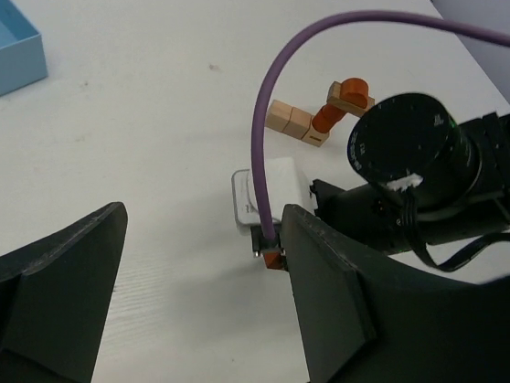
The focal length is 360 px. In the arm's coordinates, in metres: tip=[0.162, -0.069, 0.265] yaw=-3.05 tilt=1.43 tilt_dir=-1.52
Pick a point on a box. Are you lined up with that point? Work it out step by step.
Box: at (16, 63)
Spot straight below the gripper: (148, 310)
Offset right in the image ≈ -0.187 m
Offset up in the image ≈ 0.262 m
Image right, in the arm's axes = (cos(yaw), sin(yaw)) = (cos(-3.05), sin(-3.05)) = (-0.996, -0.091)
Image up, in the arm's axes = (-sin(yaw), cos(yaw)) = (0.091, -0.996)
Move = offset right × image right + offset up × image up = -0.187 × (-0.996, -0.091) + 0.262 × (0.091, -0.996) = (0.210, -0.244) m
Goal = tip + move = (0.162, -0.069) + (0.210, -0.244) = (0.372, -0.313) m
Distance to move = √(0.210² + (-0.244)²) = 0.322 m
Lined up (within 0.02 m)? 0.322 ≥ 0.02, so no
